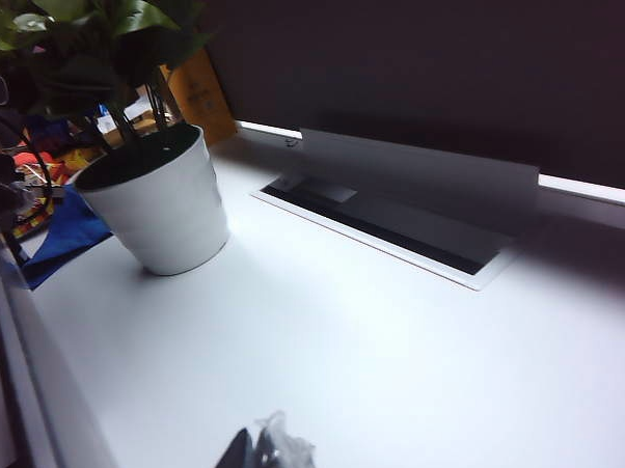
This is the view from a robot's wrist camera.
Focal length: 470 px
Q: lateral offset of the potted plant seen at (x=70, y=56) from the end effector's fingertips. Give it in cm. 19.5 centimetres left.
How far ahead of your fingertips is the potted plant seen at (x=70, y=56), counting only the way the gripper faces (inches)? Approx. 14.4 inches.
